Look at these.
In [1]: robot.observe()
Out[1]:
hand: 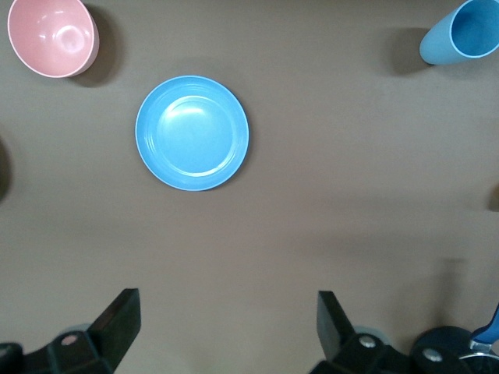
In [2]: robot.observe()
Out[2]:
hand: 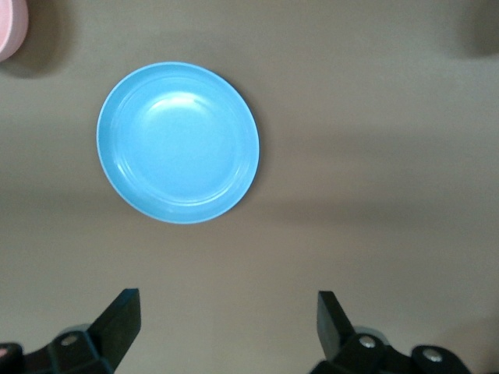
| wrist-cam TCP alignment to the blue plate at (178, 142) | 8.0 centimetres left / 9.1 centimetres up. |
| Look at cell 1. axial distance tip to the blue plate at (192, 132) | 39.4 centimetres. |
